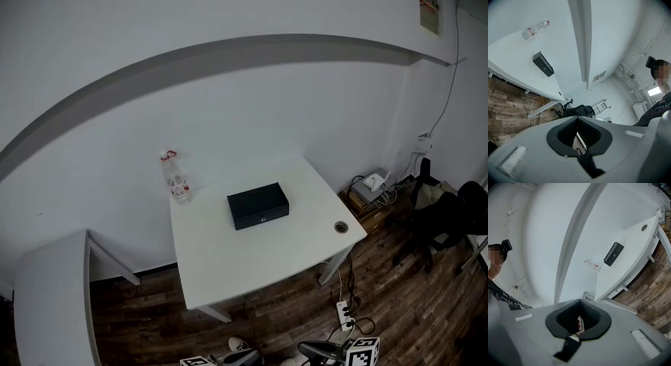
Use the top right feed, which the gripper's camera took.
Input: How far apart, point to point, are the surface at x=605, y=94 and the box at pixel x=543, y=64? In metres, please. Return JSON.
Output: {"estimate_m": 2.314}
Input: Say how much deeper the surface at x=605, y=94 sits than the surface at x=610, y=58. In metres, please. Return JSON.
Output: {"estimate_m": 1.027}
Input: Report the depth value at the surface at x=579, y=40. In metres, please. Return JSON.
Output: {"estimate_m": 0.606}
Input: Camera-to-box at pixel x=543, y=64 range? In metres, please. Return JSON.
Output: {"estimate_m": 0.388}
